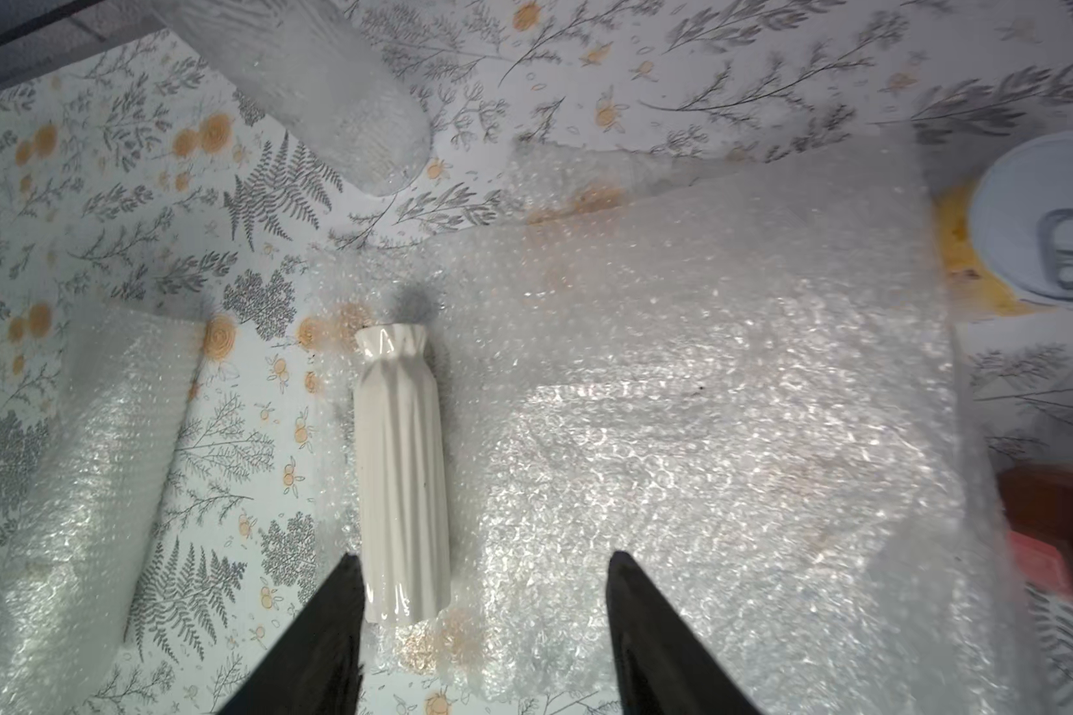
After the wrist spins the camera 180 degrees about its viewing axis, where does the bubble wrap at pixel (56, 620) appear, left or right?

Right

Is the horizontal gap from the bubble wrap at pixel (56, 620) to the right edge bigger than half the image width?

Yes

